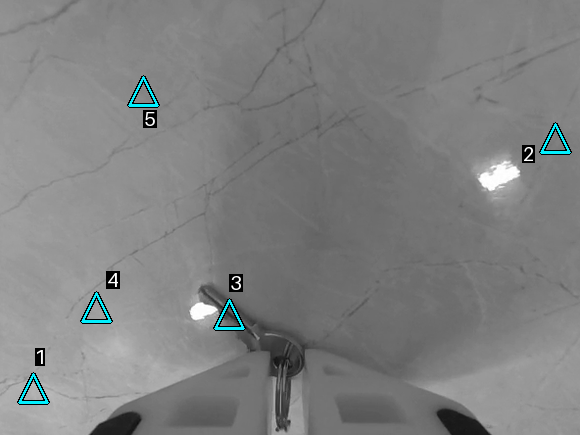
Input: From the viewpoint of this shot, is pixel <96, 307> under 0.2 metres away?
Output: yes
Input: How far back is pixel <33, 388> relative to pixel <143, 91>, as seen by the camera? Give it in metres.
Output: 0.039
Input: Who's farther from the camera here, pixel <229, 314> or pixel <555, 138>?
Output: pixel <229, 314>
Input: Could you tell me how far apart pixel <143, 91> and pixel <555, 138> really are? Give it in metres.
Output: 0.071
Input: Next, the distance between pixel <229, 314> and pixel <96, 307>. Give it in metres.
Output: 0.034
